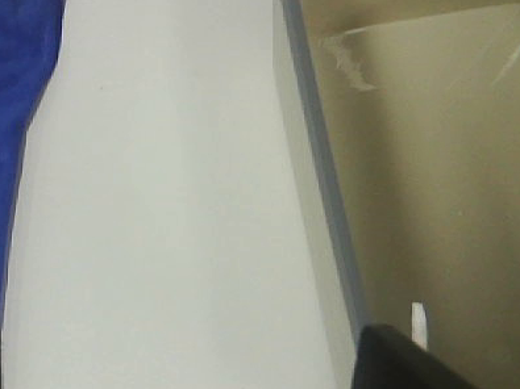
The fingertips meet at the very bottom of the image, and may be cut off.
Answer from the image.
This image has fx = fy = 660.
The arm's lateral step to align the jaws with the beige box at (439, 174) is 0.199 metres right.
